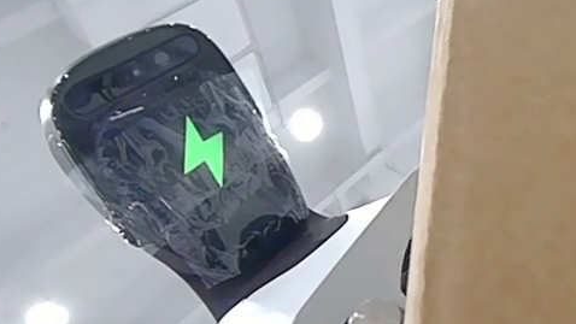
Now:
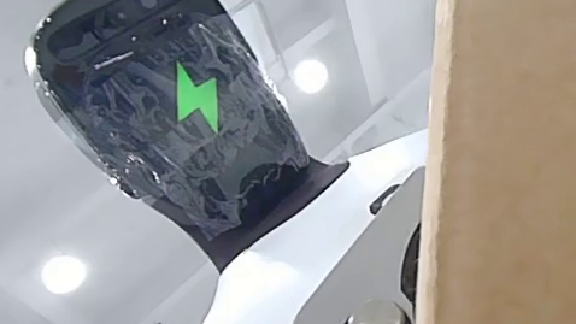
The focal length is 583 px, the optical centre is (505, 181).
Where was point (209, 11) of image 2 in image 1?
[218, 69]
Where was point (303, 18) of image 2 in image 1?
[300, 68]
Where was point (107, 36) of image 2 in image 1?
[121, 92]
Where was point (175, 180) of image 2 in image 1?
[178, 230]
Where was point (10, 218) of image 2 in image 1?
out of view
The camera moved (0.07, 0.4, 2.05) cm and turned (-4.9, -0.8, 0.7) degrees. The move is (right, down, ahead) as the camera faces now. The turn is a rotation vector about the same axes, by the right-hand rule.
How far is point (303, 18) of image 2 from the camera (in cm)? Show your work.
Match in image 1: (300, 68)
Lens distortion: small
Corrected for the turn = (300, 68) rotated by (4.9, 0.8, -0.7) degrees = (303, 18)
Shift in x = 303 - 303 = 0 px, too small to triangulate
Depth by eye ≈ 441.8 cm
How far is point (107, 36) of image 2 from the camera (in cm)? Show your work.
Match in image 1: (121, 92)
Lens distortion: too large to triangulate
Depth by eye ≈ 42.3 cm
